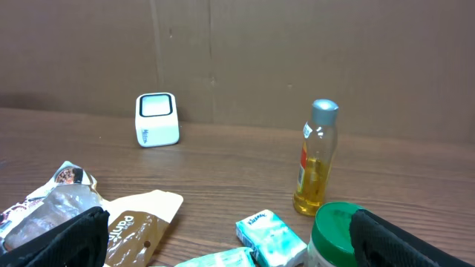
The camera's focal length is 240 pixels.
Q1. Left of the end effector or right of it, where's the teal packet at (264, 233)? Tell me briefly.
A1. It's right for the teal packet at (264, 233).

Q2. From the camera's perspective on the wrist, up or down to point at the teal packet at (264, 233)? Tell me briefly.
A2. Head down to aim at the teal packet at (264, 233).

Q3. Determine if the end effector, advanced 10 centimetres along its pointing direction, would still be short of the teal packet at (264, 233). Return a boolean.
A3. True

